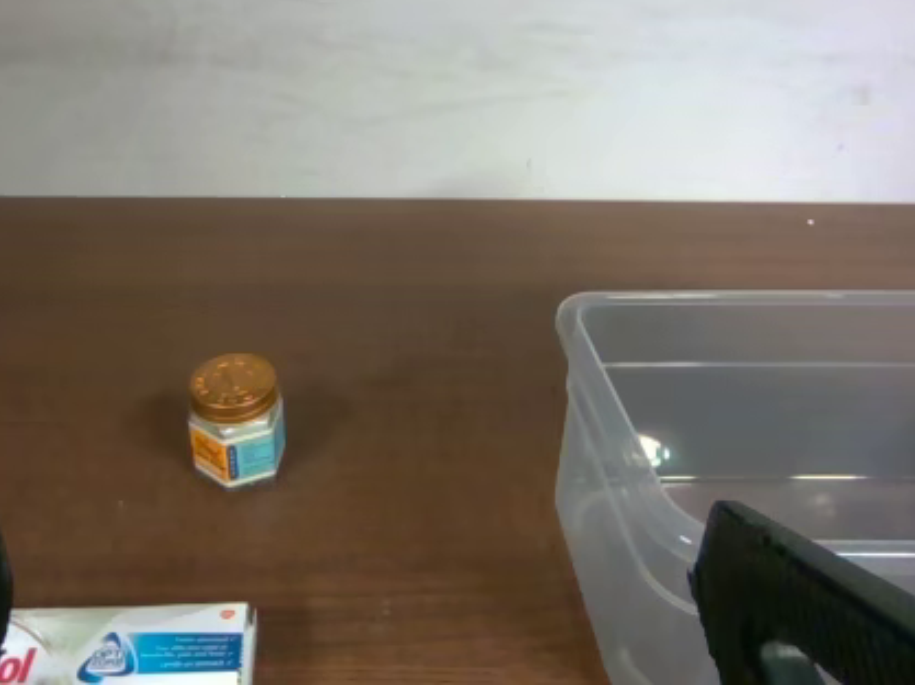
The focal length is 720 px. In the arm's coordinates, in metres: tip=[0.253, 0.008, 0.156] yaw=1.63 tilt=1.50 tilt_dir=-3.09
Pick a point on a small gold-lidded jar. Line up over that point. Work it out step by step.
Small gold-lidded jar: pixel (238, 407)
Going straight down, the gripper lands: below the picture
Error right in the picture ≈ -0.052 m
Error up in the picture ≈ 0.183 m
Picture right, in the arm's axes = (cos(yaw), sin(yaw)) = (cos(1.63), sin(1.63)) = (-0.059, 0.998)
Picture up, in the arm's axes = (-sin(yaw), cos(yaw)) = (-0.998, -0.059)
Move = error right × picture right + error up × picture up = -0.052 × (-0.059, 0.998) + 0.183 × (-0.998, -0.059) = (-0.180, -0.063) m
Target = tip + move = (0.253, 0.008) + (-0.180, -0.063) = (0.073, -0.055) m
Length of the move = √((-0.180)² + (-0.063)²) = 0.191 m
Lined up already (within 0.02 m)? 0.191 ≥ 0.02, so no
